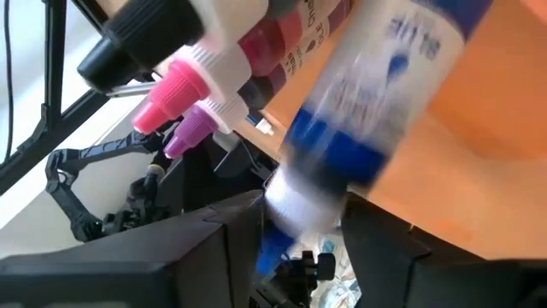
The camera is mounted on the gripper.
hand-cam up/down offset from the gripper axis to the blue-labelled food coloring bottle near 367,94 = 4.5 cm up
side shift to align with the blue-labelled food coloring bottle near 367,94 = 1.3 cm right
